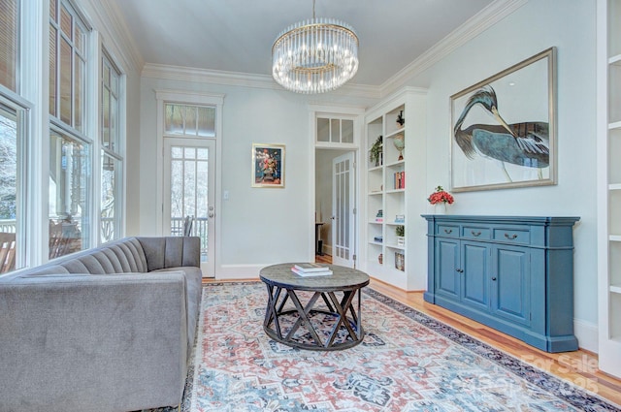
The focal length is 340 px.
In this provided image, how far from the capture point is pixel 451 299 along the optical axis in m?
3.34

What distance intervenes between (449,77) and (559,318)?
8.81ft

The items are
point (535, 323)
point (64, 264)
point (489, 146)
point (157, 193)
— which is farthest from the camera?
point (157, 193)

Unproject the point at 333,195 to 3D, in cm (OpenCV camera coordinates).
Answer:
(42, -20, 623)

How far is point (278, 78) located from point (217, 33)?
3.69ft

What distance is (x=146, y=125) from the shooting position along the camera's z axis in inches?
180

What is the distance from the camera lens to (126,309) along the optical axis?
1.36 metres

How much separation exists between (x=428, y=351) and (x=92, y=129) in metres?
3.17

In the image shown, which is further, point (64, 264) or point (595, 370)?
point (595, 370)

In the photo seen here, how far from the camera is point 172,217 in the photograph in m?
4.68

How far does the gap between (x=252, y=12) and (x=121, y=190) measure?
236cm

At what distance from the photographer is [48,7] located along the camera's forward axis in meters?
2.03

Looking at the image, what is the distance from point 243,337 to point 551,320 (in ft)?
7.27

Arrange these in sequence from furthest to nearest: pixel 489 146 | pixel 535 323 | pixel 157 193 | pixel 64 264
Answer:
pixel 157 193 > pixel 489 146 > pixel 535 323 > pixel 64 264

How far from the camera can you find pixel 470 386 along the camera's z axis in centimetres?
188

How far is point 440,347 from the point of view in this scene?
2.42 meters

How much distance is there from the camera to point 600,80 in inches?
82.3

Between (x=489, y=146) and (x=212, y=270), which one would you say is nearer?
(x=489, y=146)

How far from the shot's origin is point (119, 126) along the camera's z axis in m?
3.81

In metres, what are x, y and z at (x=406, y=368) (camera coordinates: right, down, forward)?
(0.58, 1.00, 2.09)

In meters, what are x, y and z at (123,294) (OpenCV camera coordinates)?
(-0.74, 0.35, 1.36)

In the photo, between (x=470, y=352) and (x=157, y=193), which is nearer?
(x=470, y=352)

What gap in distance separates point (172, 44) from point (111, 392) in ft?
12.4
